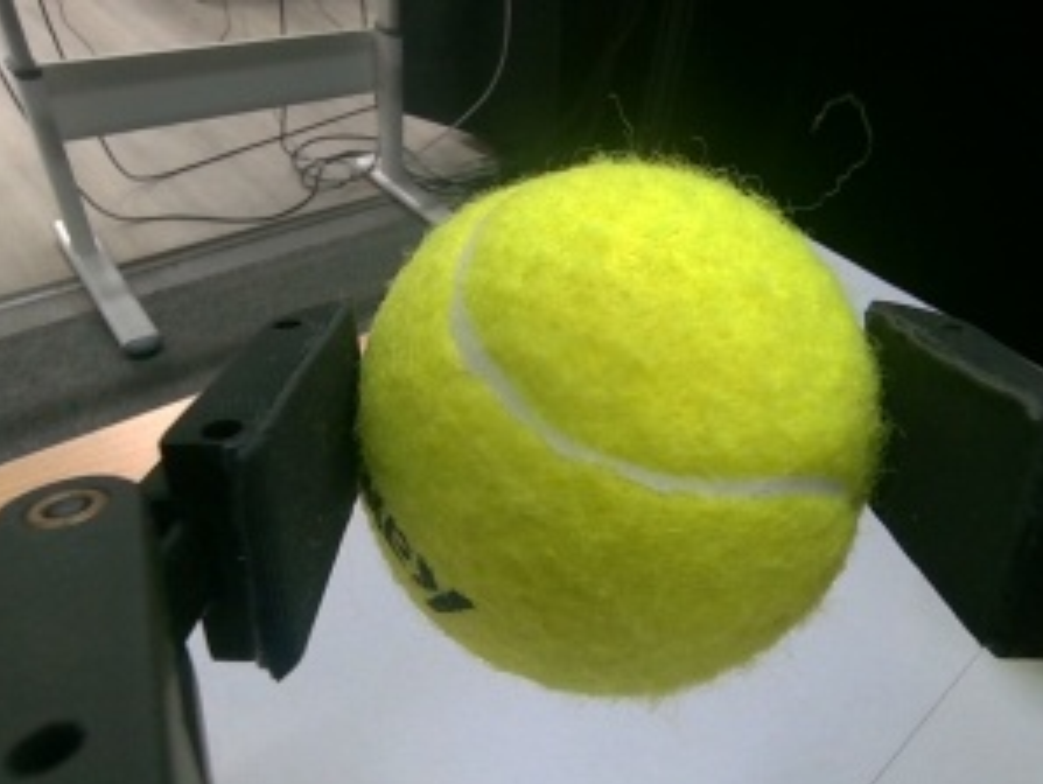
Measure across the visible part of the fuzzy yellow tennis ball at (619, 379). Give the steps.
Actual size ≈ 5.3 cm
Opposite edges: (619, 162), (619, 694)
Size in pixels = 694 − 162 = 532 px
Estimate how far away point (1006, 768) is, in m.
0.328
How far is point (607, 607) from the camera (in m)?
0.067
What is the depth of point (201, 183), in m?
1.963
